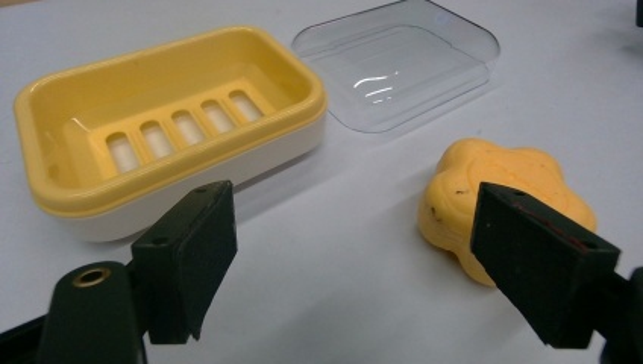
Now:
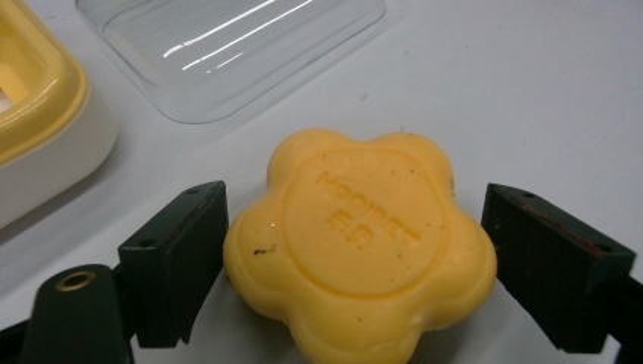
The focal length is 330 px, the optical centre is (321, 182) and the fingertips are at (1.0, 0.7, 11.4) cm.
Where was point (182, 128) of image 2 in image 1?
[355, 133]
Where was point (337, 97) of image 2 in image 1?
[460, 130]
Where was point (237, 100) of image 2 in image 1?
[395, 121]
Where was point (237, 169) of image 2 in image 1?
[398, 163]
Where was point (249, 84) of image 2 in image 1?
[403, 112]
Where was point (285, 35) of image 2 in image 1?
[425, 85]
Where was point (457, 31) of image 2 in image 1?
[544, 97]
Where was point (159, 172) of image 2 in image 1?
[346, 158]
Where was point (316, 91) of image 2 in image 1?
[446, 124]
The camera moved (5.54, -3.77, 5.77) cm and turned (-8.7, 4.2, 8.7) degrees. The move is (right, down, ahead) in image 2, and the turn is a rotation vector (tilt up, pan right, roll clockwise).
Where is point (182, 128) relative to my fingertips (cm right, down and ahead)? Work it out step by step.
In image 1: (355, 133)
Lens distortion: small
With the camera's turn undone = (355, 133) rotated by (8.7, -4.2, -8.7) degrees = (320, 78)
Shift in x = 320 - 182 = 138 px
Pixels from centre = 320 - 321 = -1 px
Depth = (focal length × move right - pixels from centre × move ahead) / shift = (330 × 5.54 - (-1) × 5.77) / 138 = (1828.2 - (-5.77)) / 138 = 1833.97 / 138 = 13.3 cm
Right of the camera = (x - centre x) × depth / focal length = (182 - 321) × 13.3 / 330 = -5.6 cm
Down from the camera = (y - centre y) × depth / focal length = (128 - 182) × 13.3 / 330 = -2.2 cm
From the fingertips = (right, down, depth) - fingertips = (-5.6, -2.2, 13.3) - (1.0, 0.7, 11.4) = (-6.6, -2.9, 1.9) cm
Would closing now pinch that exact spot? no
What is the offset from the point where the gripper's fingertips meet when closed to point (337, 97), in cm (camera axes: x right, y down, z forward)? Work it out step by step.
In image 1: (460, 130)
Lens distortion: small
With the camera's turn undone = (460, 130) rotated by (8.7, -4.2, -8.7) degrees = (424, 60)
Shift in x = 424 - 337 = 87 px
Pixels from centre = 424 - 321 = 103 px
Depth = (focal length × move right - pixels from centre × move ahead) / shift = (330 × 5.54 - 103 × 5.77) / 87 = (1828.2 - 594.31) / 87 = 1233.89 / 87 = 14.2 cm
Right of the camera = (x - centre x) × depth / focal length = (337 - 321) × 14.2 / 330 = 0.7 cm
Down from the camera = (y - centre y) × depth / focal length = (97 - 182) × 14.2 / 330 = -3.7 cm
From the fingertips = (right, down, depth) - fingertips = (0.7, -3.7, 14.2) - (1.0, 0.7, 11.4) = (-0.3, -4.4, 2.8) cm
Would closing now pinch that exact spot? no
